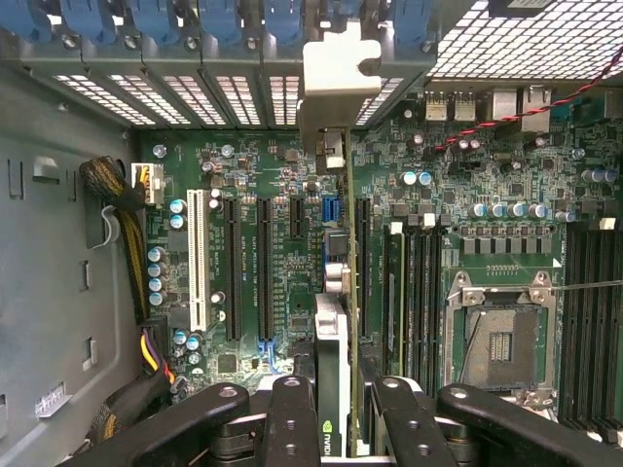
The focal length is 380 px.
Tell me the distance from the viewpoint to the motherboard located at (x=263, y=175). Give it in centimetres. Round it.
Looks like 24 cm.
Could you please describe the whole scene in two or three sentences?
A black gripper is holding a graphics card, seen edge-on, over a green motherboard inside an open grey metal computer case. The board has long expansion slots, black memory slots and a square processor socket on the right. Blue plastic clips line the top of the case, and a bundle of dark cables runs along the left side.
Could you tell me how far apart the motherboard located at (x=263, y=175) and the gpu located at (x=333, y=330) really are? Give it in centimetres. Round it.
I get 13 cm.
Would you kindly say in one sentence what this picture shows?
The picture shows a gripper holding a graphics card above the motherboard of an open desktop computer.
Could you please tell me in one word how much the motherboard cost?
Unknown
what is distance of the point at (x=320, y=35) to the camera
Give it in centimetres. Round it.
The camera is 13 cm from the point at (x=320, y=35).
